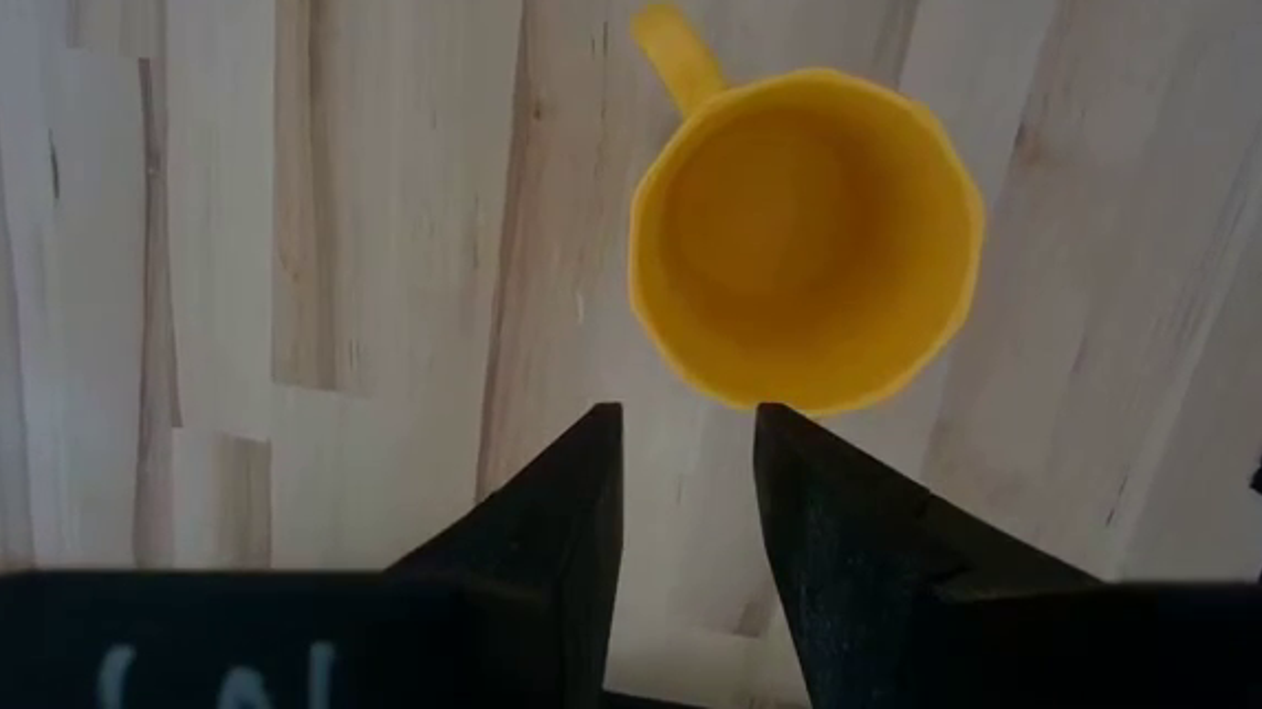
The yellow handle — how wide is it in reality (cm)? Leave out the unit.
1.3
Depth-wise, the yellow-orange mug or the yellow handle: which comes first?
yellow handle
